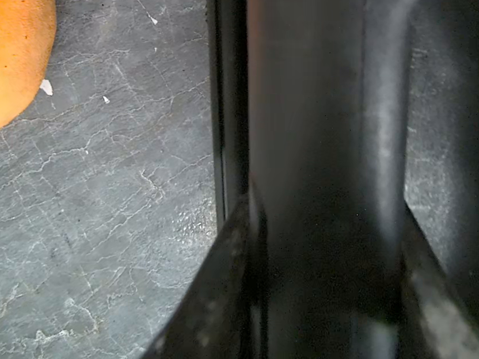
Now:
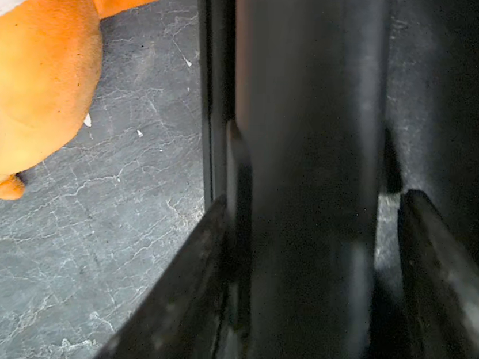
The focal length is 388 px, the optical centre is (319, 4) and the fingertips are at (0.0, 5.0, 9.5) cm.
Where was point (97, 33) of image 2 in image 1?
out of view
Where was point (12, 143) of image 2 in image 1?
out of view
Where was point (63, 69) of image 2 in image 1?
[5, 16]
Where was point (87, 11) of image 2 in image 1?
out of view
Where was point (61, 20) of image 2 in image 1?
out of view
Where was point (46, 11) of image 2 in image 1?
out of view
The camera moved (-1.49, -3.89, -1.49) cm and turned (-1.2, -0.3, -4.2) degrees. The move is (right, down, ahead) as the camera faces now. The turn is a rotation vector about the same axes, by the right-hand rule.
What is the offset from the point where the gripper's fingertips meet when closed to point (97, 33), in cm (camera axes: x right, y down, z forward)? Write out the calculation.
In image 1: out of view, so can't triangulate
Depth by eye ≈ 20.8 cm
Right of the camera ≈ -12.0 cm
Down from the camera ≈ 1.4 cm
Offset = (right, down, depth) − fingertips = (-12.0, 1.4, 20.8) − (0.0, 5.0, 9.5) = (-12.0, -3.6, 11.3) cm
Between the fingers? no
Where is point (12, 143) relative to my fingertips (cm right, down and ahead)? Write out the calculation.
In image 1: out of view, so can't triangulate
Depth by eye ≈ 20.1 cm
Right of the camera ≈ -16.0 cm
Down from the camera ≈ 6.8 cm
Offset = (right, down, depth) − fingertips = (-16.0, 6.8, 20.1) − (0.0, 5.0, 9.5) = (-16.0, 1.8, 10.6) cm
Between the fingers? no
